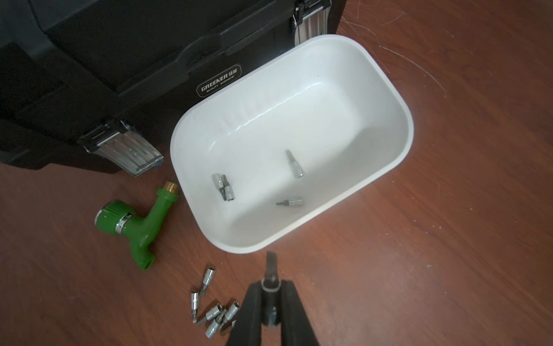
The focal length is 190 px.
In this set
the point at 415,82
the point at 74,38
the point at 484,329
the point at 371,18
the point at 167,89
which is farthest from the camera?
the point at 371,18

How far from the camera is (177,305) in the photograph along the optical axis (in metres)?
0.251

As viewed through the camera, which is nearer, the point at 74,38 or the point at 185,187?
the point at 74,38

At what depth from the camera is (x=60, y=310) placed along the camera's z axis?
26.2 cm

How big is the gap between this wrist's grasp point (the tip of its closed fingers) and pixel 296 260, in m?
0.164

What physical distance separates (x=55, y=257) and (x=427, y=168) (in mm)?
528

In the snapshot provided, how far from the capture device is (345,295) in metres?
0.238

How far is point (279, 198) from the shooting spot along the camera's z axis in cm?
26.1

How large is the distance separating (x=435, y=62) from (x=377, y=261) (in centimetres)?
27.6

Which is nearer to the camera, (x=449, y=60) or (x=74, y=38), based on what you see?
(x=74, y=38)

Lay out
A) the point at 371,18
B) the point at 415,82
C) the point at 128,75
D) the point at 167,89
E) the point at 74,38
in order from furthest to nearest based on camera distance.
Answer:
the point at 371,18, the point at 415,82, the point at 167,89, the point at 128,75, the point at 74,38

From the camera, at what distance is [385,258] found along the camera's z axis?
0.792ft

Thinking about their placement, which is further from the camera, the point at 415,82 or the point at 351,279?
the point at 415,82

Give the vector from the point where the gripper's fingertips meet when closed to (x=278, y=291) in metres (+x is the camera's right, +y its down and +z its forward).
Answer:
(0.002, -0.004, -0.012)

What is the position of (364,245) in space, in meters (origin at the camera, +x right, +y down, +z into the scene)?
(0.117, 0.081, 0.246)

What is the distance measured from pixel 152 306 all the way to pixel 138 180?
0.531 ft

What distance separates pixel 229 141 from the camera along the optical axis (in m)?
0.277

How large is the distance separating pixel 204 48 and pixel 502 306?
1.371 ft

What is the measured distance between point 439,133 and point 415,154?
43 mm

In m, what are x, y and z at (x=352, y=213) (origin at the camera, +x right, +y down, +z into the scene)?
(0.104, 0.045, 0.254)

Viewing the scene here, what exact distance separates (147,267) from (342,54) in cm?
35.9

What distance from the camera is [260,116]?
0.923 ft

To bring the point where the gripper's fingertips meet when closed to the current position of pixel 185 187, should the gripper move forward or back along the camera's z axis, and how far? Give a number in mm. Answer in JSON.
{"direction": "forward", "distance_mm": 110}

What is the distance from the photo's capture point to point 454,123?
26.3cm

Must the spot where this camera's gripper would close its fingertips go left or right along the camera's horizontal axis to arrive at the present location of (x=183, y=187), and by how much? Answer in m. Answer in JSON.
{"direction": "left", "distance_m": 0.095}

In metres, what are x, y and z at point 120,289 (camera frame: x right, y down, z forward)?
(-0.205, 0.141, 0.260)

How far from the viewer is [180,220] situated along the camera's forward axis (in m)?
0.269
